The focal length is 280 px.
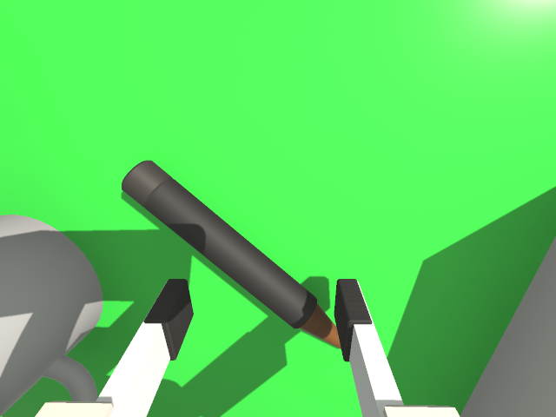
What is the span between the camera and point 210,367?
155 millimetres

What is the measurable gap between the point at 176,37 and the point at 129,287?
0.394 ft

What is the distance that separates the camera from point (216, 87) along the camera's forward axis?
109 millimetres

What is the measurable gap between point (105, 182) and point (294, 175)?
0.288ft

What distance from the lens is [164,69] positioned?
0.109 meters

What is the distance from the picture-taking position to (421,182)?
0.110 m

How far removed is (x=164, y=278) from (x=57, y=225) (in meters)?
0.060

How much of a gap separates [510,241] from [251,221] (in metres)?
0.108

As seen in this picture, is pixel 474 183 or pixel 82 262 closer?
pixel 474 183

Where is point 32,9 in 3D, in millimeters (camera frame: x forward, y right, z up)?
(109, -97, 78)

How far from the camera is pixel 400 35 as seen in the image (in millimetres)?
96

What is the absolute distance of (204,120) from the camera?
114mm

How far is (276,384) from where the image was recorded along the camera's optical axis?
0.500 ft

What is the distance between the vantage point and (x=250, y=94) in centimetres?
10.8

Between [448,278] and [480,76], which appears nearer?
[480,76]

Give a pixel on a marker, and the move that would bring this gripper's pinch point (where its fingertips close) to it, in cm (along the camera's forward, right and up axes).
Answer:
(228,249), offset (-0.4, -1.4, 2.1)

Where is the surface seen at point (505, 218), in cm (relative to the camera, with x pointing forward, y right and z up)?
(11.0, 9.1, -0.4)
